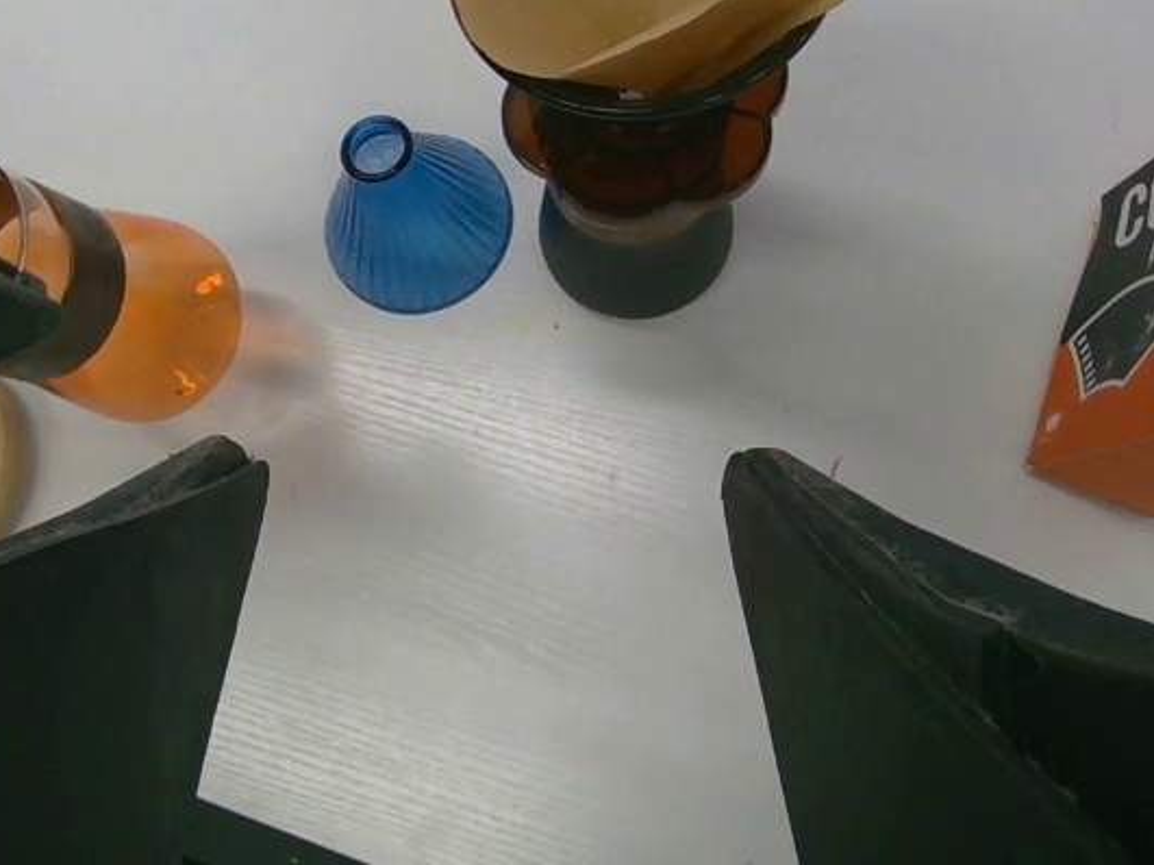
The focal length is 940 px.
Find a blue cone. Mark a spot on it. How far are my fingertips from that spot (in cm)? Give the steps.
Where the fingertips would meet: at (489, 454), depth ≈ 14.9 cm
Blue cone: at (420, 207), depth ≈ 41.2 cm
Ahead = object depth - fingertip depth = 41.2 - 14.9 = 26.3 cm
Right of the fingertips ≈ -3.5 cm
Down from the fingertips ≈ -7.6 cm
Distance = sqrt(ahead^2 + right^2 + down^2) = sqrt(26.3^2 + (-3.5)^2 + (-7.6)^2) = 27.6 cm
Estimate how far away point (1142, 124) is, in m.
0.430
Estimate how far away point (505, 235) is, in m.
0.456
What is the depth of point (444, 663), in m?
0.410
